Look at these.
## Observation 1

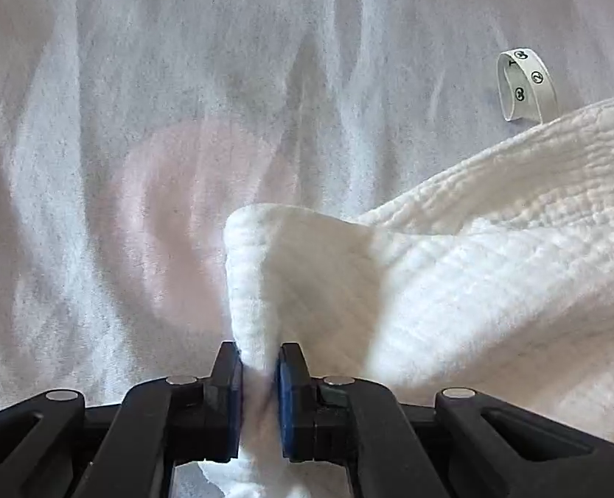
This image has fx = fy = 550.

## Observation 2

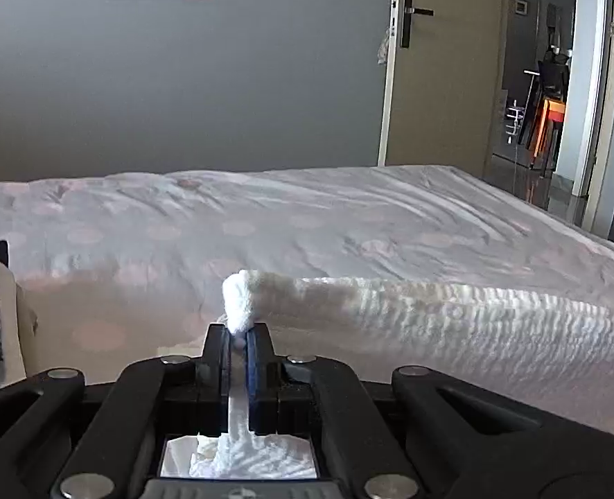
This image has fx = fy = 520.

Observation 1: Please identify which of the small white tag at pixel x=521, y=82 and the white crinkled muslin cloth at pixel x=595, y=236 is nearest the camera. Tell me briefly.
I'd say the white crinkled muslin cloth.

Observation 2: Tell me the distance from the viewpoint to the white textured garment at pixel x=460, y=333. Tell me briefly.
About 7.0 in.

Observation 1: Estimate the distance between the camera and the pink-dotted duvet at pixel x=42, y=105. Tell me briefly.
Approximately 7.2 in.

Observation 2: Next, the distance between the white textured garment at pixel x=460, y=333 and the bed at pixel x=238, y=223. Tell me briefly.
That's roughly 35.1 in.

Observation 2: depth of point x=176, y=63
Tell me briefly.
Looks like 73.5 in.

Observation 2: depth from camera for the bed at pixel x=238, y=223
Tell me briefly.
Looks like 41.1 in.

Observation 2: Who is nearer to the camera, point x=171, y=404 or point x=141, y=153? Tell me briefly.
Looks like point x=171, y=404.

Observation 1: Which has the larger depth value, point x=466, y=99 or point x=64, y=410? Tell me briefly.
Farther: point x=466, y=99

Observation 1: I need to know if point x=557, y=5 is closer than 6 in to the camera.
no

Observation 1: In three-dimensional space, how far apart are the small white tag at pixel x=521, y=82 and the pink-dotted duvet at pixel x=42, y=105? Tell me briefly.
7.2 in or so.

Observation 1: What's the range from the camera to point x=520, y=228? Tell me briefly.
Maybe 6.4 in.

